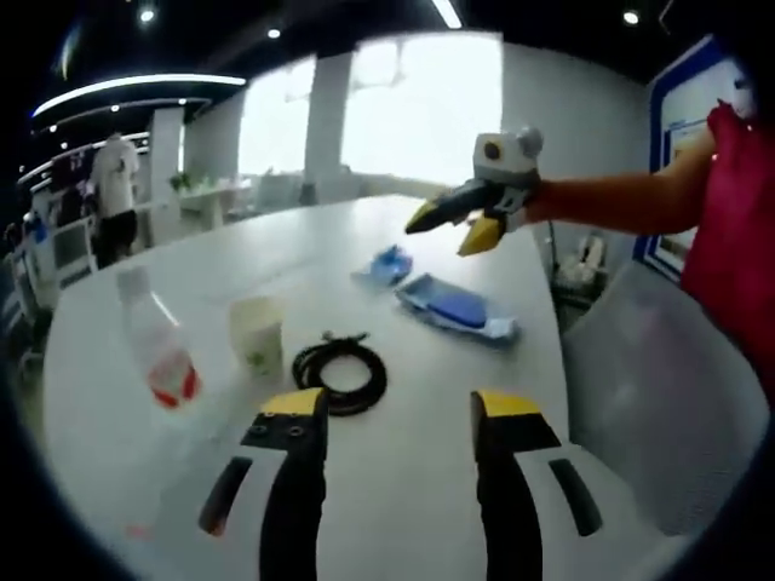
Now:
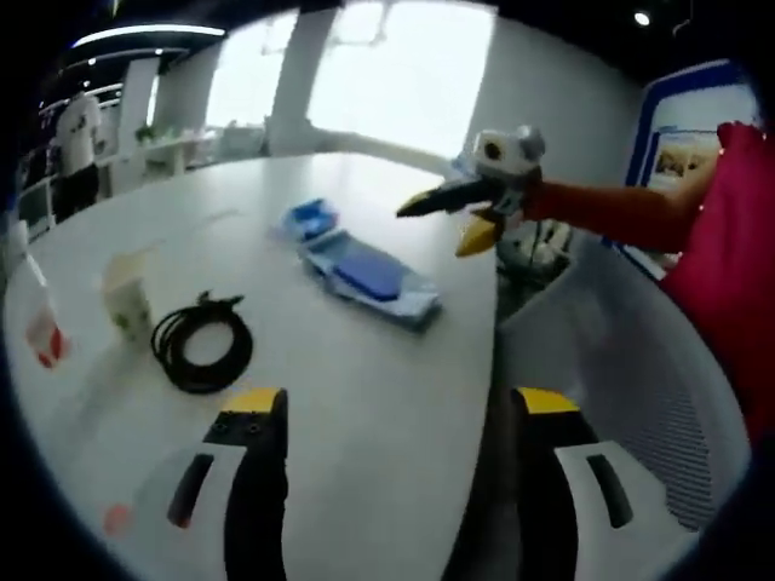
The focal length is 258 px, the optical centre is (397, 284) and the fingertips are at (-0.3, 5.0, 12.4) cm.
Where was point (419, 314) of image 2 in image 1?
[509, 334]
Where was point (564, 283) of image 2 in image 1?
[610, 298]
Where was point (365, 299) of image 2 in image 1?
[462, 328]
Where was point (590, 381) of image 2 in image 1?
[638, 386]
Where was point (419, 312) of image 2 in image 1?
[508, 333]
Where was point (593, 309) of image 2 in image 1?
[633, 315]
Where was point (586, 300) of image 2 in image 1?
[626, 313]
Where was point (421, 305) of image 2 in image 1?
[507, 327]
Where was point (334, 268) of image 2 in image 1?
[429, 305]
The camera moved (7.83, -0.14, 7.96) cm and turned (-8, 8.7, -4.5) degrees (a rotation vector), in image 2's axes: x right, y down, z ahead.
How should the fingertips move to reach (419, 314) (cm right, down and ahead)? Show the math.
In image 1: (509, 334)
Lens distortion: too large to triangulate
Depth by eye ≈ 29.7 cm
Right of the camera = (x - centre x) * depth / focal length = (419 - 397) * 29.7 / 258 = 2.5 cm
Down from the camera = (y - centre y) * depth / focal length = (314 - 284) * 29.7 / 258 = 3.5 cm
Offset = (right, down, depth) - fingertips = (2.5, 3.5, 29.7) - (-0.3, 5.0, 12.4) = (2.8, -1.5, 17.3) cm
Between the fingers? no
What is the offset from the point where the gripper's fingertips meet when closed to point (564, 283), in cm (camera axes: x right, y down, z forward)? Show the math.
In image 1: (610, 298)
Lens distortion: too large to triangulate
Depth by eye ≈ 27.7 cm
Right of the camera ≈ 21.2 cm
Down from the camera ≈ -0.1 cm
Offset = (right, down, depth) - fingertips = (21.2, -0.1, 27.7) - (-0.3, 5.0, 12.4) = (21.5, -5.1, 15.3) cm
Between the fingers? no
